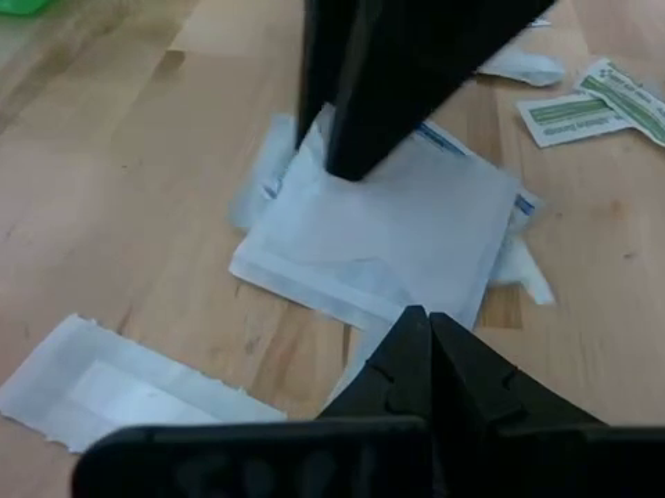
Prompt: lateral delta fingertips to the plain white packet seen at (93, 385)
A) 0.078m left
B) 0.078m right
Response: A)

